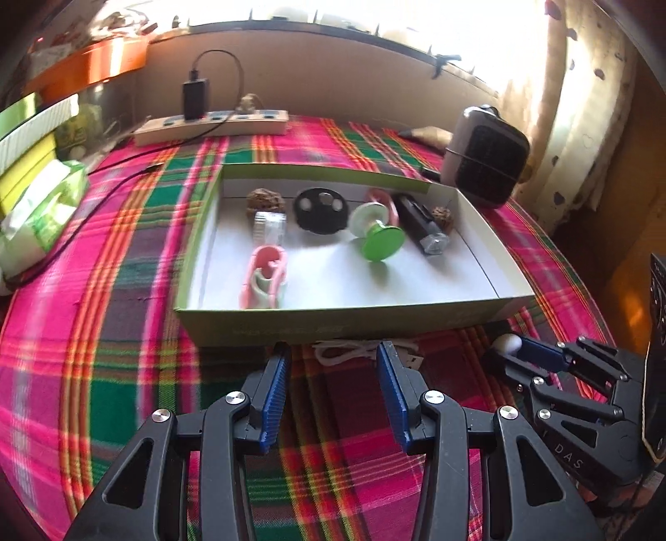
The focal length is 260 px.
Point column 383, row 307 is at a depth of 124 mm.
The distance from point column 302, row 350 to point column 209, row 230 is 105 mm.
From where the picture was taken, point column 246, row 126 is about 320 mm away.
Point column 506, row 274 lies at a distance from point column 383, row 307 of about 148 mm.
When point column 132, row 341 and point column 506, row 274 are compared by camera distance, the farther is point column 506, row 274.
